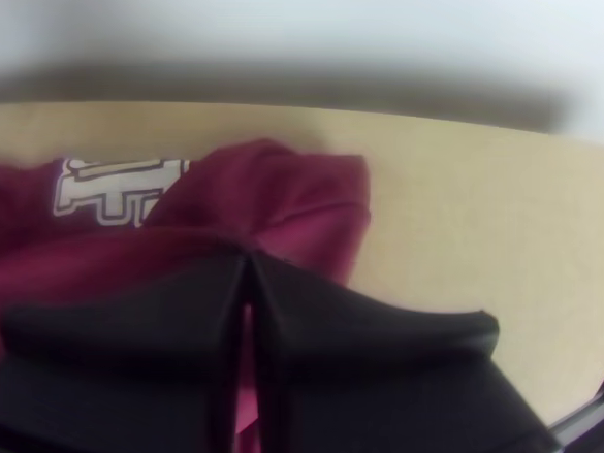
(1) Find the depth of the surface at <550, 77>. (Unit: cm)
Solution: 26.9
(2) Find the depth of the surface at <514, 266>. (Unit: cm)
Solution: 16.4
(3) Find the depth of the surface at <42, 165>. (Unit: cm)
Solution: 19.8
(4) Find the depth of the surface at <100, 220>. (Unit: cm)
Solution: 17.5
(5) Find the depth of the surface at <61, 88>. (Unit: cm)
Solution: 38.6
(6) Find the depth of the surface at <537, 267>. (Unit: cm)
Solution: 16.2
